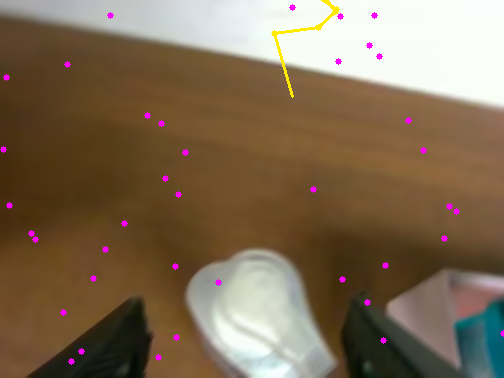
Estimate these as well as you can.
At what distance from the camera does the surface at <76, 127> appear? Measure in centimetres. About 38.8 cm.
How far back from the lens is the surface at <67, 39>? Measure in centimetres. About 46.3 cm.
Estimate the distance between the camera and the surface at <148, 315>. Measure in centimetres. About 29.4 cm.
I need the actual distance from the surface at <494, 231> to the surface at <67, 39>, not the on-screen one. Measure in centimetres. About 56.0 cm.
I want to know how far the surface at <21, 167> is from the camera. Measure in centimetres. About 35.5 cm.
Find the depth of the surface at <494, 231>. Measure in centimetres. About 37.6 cm.
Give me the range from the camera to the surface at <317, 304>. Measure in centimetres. About 31.4 cm.
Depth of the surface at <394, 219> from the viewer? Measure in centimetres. About 37.0 cm.
